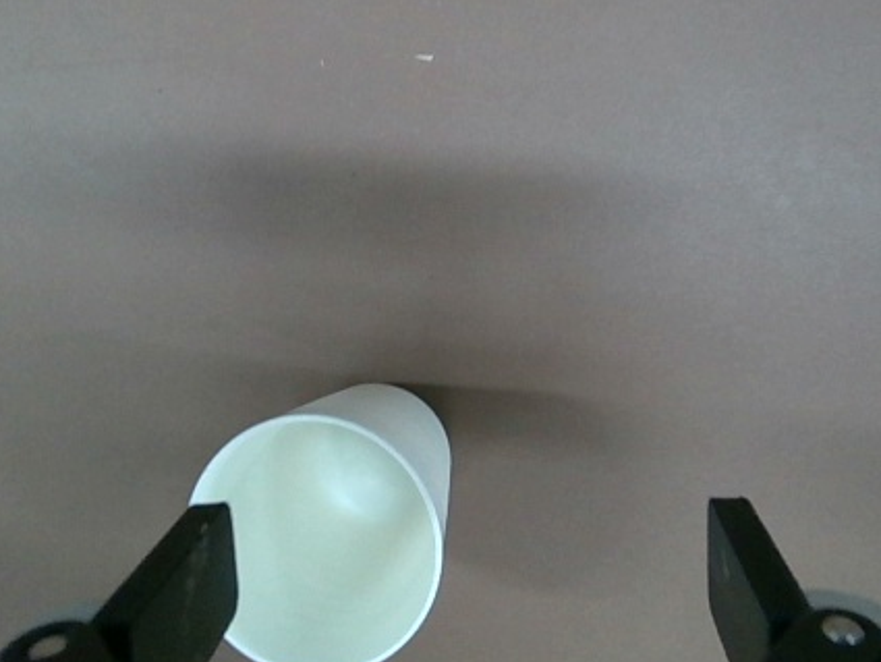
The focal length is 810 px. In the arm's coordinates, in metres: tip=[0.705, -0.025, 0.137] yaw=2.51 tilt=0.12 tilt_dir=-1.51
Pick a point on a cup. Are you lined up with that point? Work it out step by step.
Cup: pixel (328, 546)
Spot straight below the gripper: (519, 366)
Offset right in the image ≈ -0.065 m
Offset up in the image ≈ -0.058 m
Image right, in the arm's axes = (cos(yaw), sin(yaw)) = (cos(2.51), sin(2.51)) = (-0.807, 0.590)
Image up, in the arm's axes = (-sin(yaw), cos(yaw)) = (-0.590, -0.807)
Move = offset right × image right + offset up × image up = -0.065 × (-0.807, 0.590) + (-0.058) × (-0.590, -0.807) = (0.087, 0.008) m
Goal = tip + move = (0.705, -0.025) + (0.087, 0.008) = (0.792, -0.017) m
Distance to move = √(0.087² + 0.008²) = 0.087 m
Lined up (within 0.02 m)? 0.087 ≥ 0.02, so no
